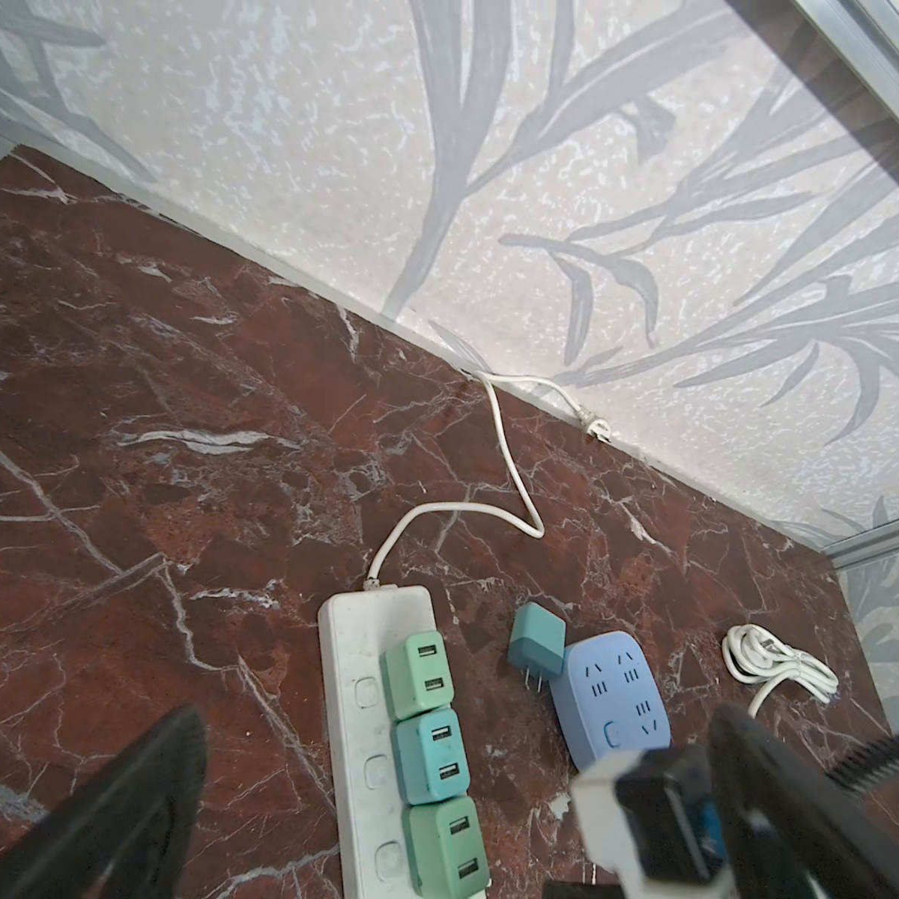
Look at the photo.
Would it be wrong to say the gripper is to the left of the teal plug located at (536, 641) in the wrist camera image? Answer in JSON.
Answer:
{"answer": "no"}
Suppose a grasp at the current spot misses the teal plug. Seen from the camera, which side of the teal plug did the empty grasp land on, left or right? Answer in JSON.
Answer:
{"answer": "left"}
